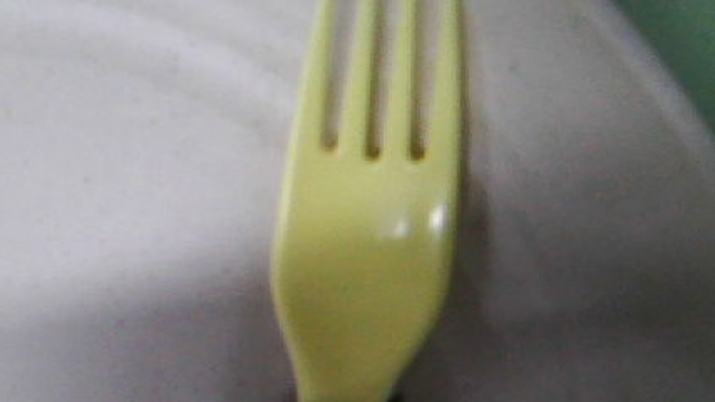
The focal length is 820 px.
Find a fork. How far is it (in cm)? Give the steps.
Position in the image: (365, 235)
Edge pixels: (280, 319), (424, 339)
Size in pixels = √((424 − 280)² + (339 − 319)²) = 145 px
Actual size ≈ 2.0 cm
Depth = focal length × actual size / size in pixels = 820 × 2.0 / 145 = 11.3 cm
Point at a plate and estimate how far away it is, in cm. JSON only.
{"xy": [37, 79], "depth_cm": 12.4}
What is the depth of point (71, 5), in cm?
12.1
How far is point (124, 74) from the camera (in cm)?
12.2
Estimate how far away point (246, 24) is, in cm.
11.8
